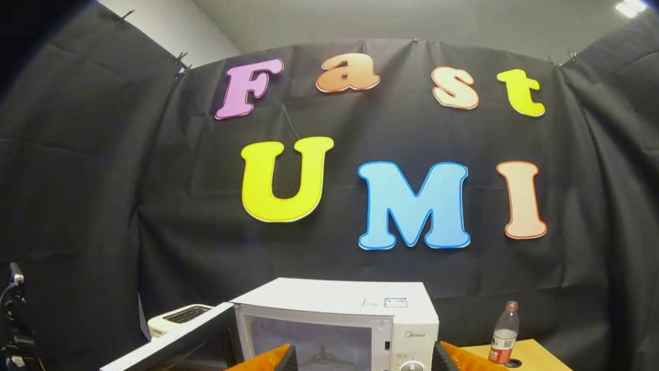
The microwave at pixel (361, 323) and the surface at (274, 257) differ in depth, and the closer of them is the microwave at pixel (361, 323).
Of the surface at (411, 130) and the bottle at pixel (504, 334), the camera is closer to the bottle at pixel (504, 334).
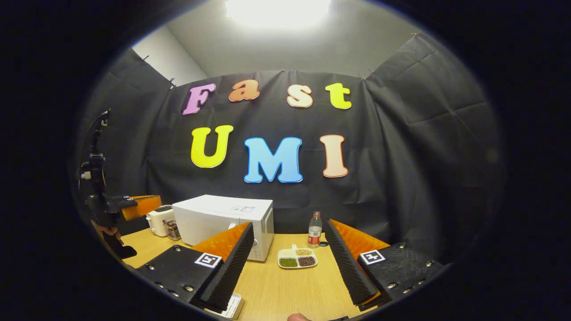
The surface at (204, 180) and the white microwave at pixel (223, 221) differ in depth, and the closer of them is the white microwave at pixel (223, 221).
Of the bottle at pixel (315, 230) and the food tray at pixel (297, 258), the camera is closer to the food tray.
